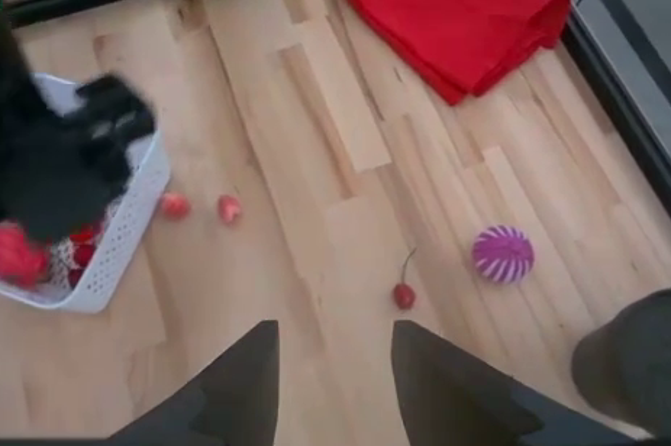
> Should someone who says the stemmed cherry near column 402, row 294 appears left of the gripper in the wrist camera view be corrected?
yes
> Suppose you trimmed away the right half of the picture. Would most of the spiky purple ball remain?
no
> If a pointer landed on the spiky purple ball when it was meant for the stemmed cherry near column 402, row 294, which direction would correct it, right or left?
left
